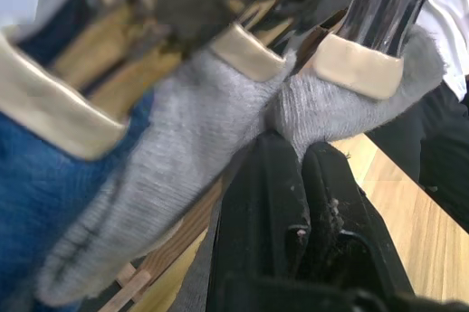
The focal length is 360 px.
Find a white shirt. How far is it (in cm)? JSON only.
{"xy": [456, 25], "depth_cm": 93.0}
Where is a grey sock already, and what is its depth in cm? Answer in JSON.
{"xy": [207, 105], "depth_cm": 7.5}
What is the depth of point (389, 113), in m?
0.096
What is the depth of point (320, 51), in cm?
8.7
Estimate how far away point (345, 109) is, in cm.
9.0
